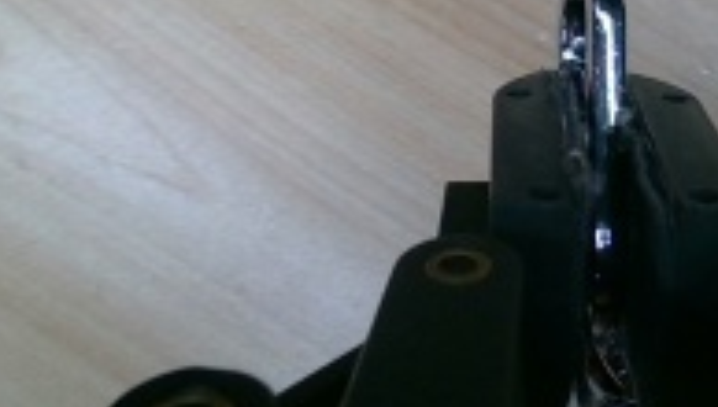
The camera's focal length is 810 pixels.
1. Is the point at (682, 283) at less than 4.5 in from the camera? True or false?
true
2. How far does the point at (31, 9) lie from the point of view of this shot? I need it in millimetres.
Depth: 175 mm.
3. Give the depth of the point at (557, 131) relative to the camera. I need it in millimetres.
Around 96 mm.
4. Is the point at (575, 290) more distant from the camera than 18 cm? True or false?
false
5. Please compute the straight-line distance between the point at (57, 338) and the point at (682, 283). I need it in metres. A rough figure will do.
Roughly 0.14 m.
